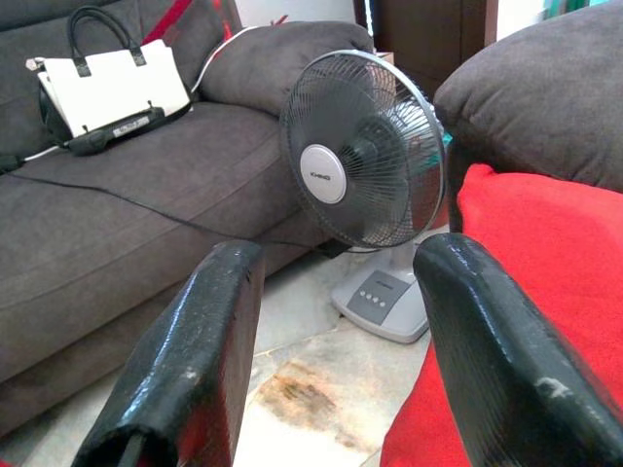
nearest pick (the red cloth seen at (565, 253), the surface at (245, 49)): the red cloth seen at (565, 253)
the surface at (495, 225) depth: 38 cm
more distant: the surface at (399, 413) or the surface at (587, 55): the surface at (399, 413)
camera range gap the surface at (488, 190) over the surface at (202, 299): 34 cm
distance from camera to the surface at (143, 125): 86 cm
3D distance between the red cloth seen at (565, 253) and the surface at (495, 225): 7 cm
